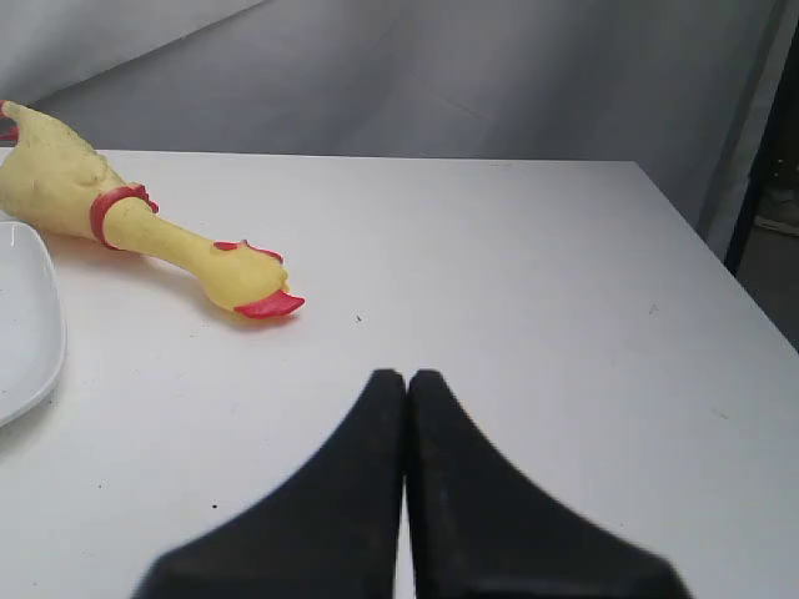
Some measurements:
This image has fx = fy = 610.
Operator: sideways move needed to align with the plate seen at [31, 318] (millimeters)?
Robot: Left 242 mm
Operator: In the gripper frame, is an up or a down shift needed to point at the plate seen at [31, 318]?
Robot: Down
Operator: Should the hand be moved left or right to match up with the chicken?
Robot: Left
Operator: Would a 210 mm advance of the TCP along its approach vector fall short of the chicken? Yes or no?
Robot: Yes
